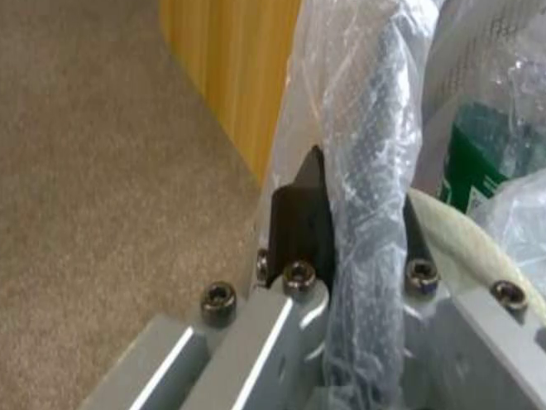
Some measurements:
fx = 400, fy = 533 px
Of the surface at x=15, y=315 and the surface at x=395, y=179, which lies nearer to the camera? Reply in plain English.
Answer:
It's the surface at x=395, y=179.
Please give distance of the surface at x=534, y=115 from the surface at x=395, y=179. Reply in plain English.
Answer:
Best guess: 11.7 cm.
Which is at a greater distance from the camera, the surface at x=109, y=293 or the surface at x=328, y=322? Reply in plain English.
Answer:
The surface at x=109, y=293 lies farther out.
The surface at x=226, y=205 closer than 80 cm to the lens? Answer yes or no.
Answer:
Yes
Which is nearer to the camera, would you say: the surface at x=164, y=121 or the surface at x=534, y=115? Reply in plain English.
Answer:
The surface at x=534, y=115, by the look of it.
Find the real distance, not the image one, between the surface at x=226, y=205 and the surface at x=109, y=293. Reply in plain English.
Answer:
It's about 16.5 cm.
